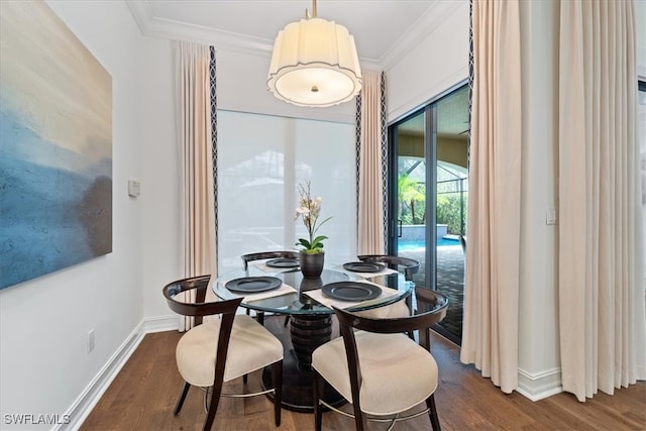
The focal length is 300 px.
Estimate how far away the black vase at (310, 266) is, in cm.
209.6
